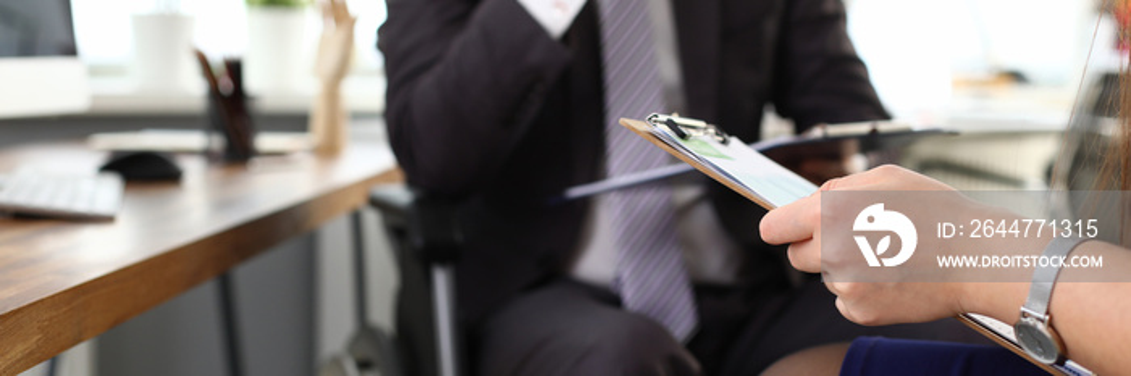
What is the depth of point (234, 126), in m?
1.574
